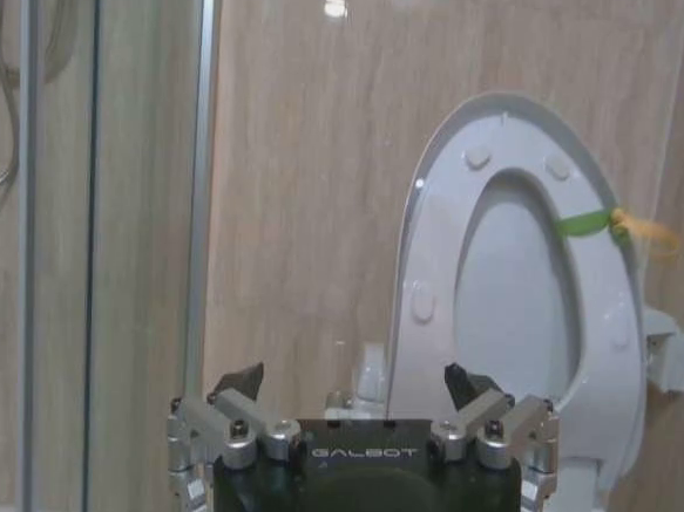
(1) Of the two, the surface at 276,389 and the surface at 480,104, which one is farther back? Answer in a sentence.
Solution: Of the surface at 276,389 and the surface at 480,104, the more distant from the viewpoint is the surface at 276,389.
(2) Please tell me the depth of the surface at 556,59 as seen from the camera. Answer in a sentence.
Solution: Seen from the camera, the surface at 556,59 lies at a depth of 35.9 inches.
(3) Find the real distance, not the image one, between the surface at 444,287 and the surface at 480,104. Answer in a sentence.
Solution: Measured in 3D, the distance from the surface at 444,287 to the surface at 480,104 is 10.1 inches.
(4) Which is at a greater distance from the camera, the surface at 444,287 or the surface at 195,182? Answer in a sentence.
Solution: Of the surface at 444,287 and the surface at 195,182, the more distant from the viewpoint is the surface at 195,182.
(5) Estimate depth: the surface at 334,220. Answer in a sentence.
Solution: Seen from the camera, the surface at 334,220 lies at a depth of 36.9 inches.
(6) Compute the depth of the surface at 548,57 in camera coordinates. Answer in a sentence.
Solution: Measured from the camera, the surface at 548,57 is 35.9 inches away.
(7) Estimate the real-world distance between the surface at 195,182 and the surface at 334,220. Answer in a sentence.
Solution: Measured in 3D, the distance from the surface at 195,182 to the surface at 334,220 is 13.1 inches.
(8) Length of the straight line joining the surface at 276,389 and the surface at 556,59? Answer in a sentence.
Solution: The 3D distance between the surface at 276,389 and the surface at 556,59 comes to 36.1 inches.
